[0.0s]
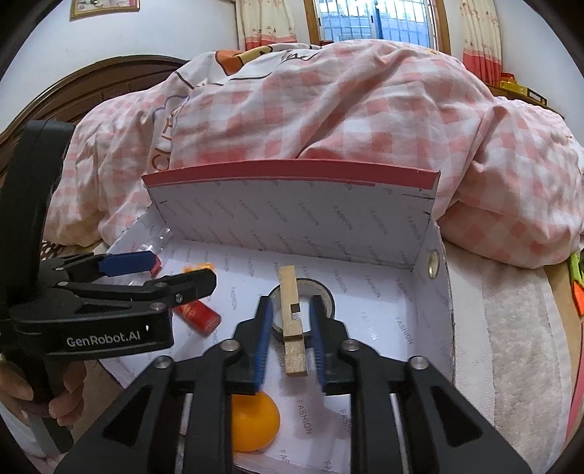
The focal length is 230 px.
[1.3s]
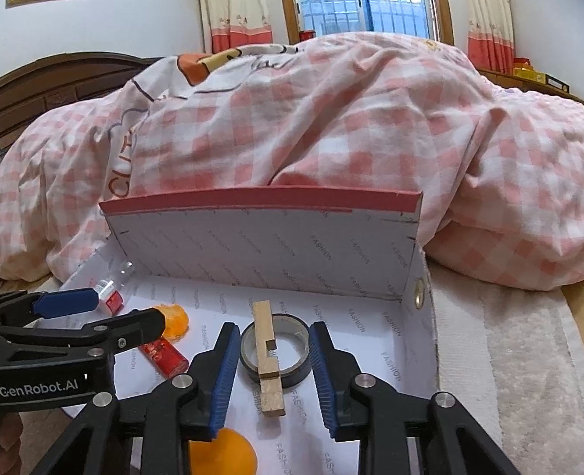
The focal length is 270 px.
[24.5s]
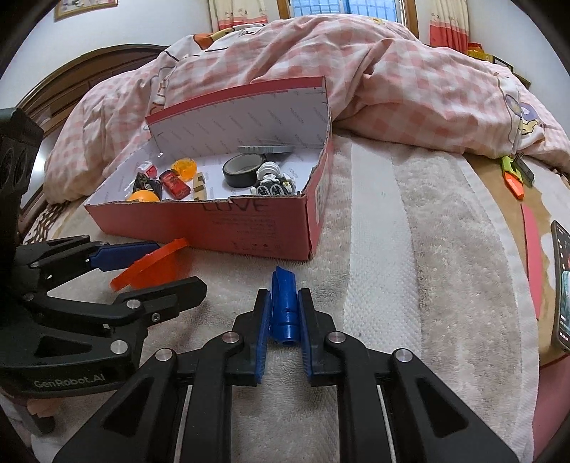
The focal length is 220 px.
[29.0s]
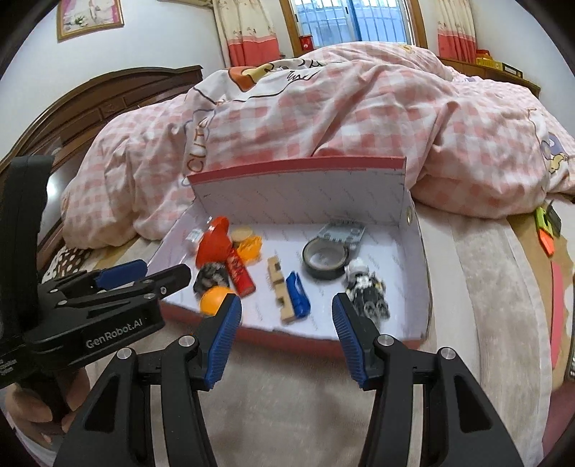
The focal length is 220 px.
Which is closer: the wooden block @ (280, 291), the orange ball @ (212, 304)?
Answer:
the orange ball
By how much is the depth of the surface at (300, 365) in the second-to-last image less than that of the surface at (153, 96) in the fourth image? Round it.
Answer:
97cm
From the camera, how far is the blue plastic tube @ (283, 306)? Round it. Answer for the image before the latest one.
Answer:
approximately 11cm
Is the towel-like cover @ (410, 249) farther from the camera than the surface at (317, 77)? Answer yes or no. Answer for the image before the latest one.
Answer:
no
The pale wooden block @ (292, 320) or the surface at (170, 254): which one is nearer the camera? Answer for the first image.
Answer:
the pale wooden block @ (292, 320)
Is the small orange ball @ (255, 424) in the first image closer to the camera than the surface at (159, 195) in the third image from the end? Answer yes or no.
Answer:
yes
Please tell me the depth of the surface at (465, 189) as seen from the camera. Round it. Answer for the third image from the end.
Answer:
approximately 17cm
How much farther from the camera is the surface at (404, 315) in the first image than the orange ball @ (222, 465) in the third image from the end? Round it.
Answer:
6cm
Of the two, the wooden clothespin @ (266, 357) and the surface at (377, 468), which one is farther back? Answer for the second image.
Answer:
the wooden clothespin @ (266, 357)
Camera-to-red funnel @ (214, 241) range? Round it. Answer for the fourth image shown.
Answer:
approximately 23cm
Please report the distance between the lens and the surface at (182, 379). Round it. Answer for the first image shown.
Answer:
approximately 6cm
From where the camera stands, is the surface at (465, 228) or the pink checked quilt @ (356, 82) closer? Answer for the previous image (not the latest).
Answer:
the surface at (465, 228)
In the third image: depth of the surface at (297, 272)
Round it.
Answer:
approximately 14cm
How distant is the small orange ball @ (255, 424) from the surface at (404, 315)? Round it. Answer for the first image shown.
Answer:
approximately 12cm
